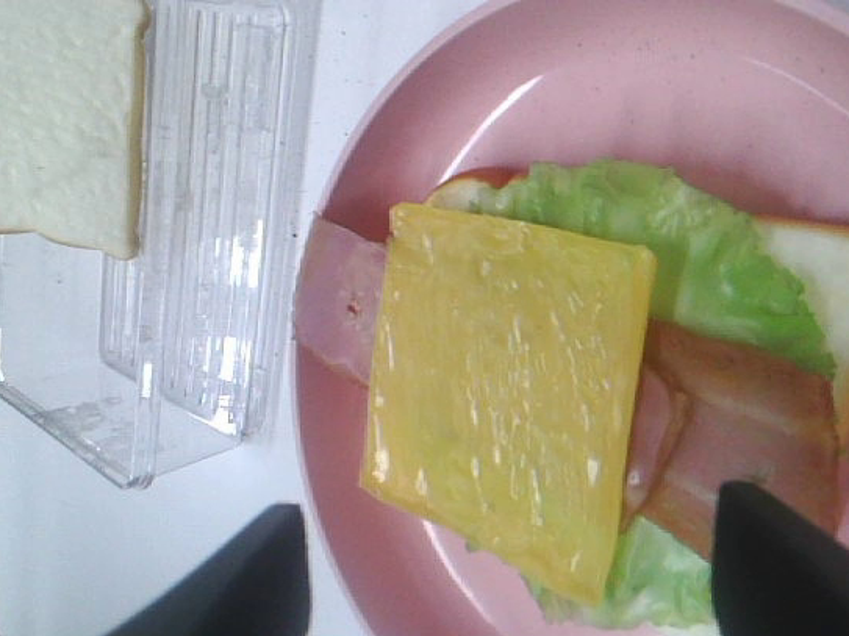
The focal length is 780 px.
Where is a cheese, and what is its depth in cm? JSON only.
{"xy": [512, 336], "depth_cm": 19.0}
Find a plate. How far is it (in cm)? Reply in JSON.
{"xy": [782, 108], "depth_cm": 17.7}
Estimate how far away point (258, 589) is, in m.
0.097
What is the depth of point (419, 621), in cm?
24.2
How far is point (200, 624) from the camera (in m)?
0.083
